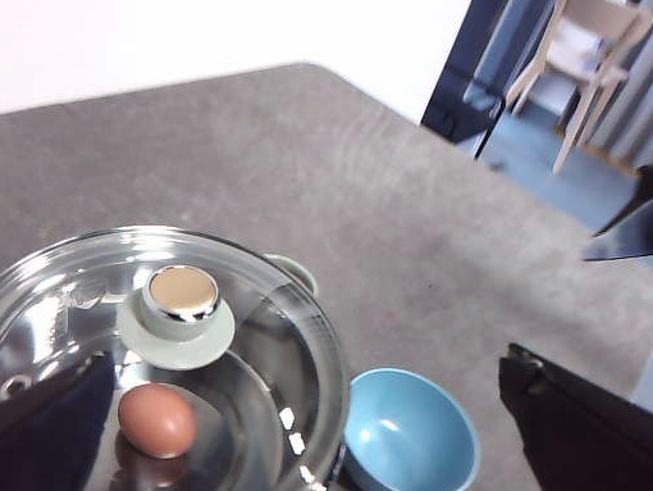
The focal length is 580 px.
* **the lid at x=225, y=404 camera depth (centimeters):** 47.2
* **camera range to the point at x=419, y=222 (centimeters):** 82.6
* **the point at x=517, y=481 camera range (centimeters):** 54.0
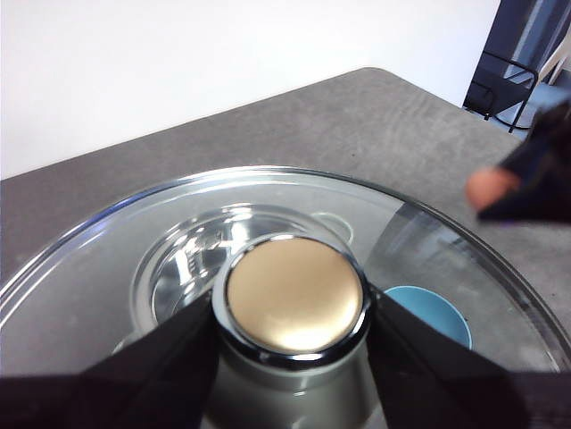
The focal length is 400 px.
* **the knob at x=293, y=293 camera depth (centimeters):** 10.4
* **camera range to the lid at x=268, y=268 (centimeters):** 10.9
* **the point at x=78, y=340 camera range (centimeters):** 44.0
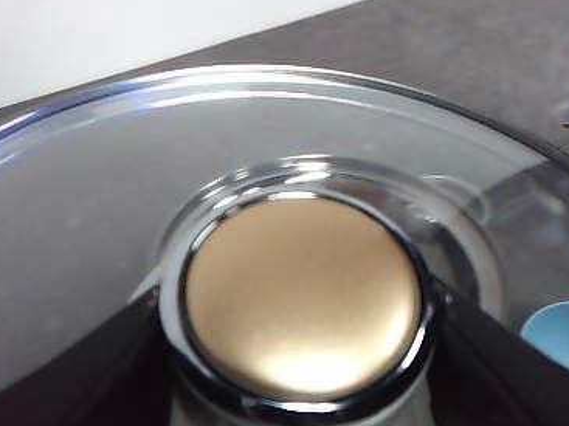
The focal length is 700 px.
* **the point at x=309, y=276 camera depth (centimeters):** 10.5
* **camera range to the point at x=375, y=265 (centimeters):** 10.6
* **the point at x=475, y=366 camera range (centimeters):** 9.9
